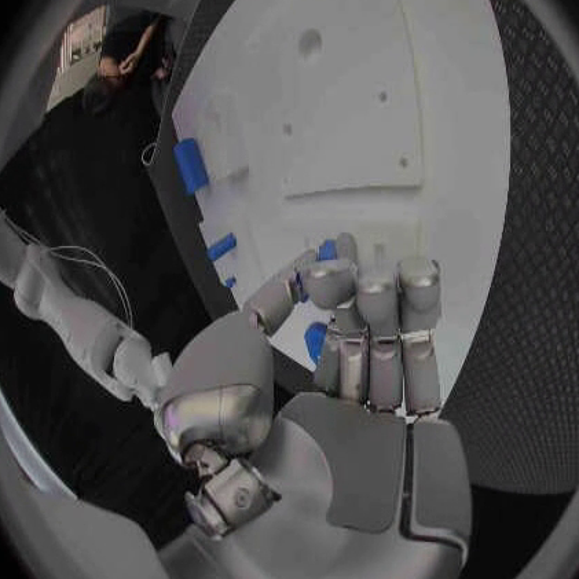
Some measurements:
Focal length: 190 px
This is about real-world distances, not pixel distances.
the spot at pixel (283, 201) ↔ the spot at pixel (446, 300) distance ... 5.8 inches.
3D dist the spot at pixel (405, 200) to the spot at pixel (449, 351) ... 4.1 inches.
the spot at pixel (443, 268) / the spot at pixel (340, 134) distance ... 3.7 inches.
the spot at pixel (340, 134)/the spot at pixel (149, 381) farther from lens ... The spot at pixel (149, 381).
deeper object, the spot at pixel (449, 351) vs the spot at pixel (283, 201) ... The spot at pixel (283, 201).
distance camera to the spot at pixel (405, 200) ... 3.7 inches.
